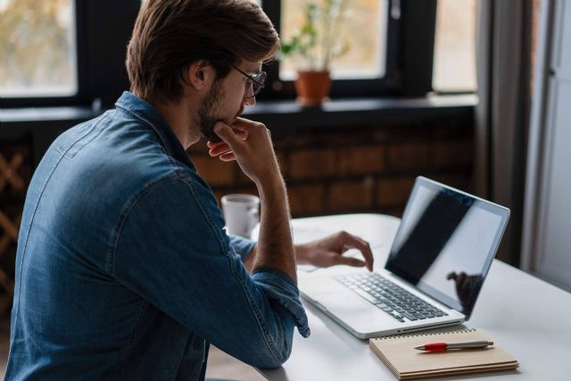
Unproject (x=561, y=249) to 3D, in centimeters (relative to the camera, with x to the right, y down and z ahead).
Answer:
(110, 23, 296)

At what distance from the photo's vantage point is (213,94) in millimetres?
1205

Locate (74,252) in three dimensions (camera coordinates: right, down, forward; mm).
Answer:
(-294, 86, 1036)

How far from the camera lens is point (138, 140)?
1086mm

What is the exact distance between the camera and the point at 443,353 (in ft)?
3.90

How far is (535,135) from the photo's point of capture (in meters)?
3.00

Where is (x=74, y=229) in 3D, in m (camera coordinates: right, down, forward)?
(-0.29, 0.05, 1.02)

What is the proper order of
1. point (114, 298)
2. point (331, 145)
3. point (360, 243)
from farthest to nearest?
point (331, 145) → point (360, 243) → point (114, 298)

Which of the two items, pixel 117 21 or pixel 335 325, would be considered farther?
pixel 117 21

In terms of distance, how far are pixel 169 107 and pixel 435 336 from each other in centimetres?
58

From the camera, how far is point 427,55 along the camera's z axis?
3.61 metres

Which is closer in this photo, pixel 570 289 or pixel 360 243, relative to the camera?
pixel 360 243

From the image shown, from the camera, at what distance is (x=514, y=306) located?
1429 mm

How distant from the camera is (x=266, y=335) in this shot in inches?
42.8

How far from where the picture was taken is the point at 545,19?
288 cm

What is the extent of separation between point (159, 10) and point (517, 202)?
2628mm

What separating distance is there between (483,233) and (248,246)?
475 mm

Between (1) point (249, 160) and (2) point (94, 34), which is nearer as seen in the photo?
(1) point (249, 160)

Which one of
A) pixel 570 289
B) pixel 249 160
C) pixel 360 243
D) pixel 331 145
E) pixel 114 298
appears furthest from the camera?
pixel 331 145

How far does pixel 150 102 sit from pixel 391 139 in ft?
7.52

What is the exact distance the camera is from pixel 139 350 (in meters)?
1.08

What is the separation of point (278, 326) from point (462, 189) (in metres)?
2.63

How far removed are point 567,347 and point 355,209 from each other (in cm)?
216
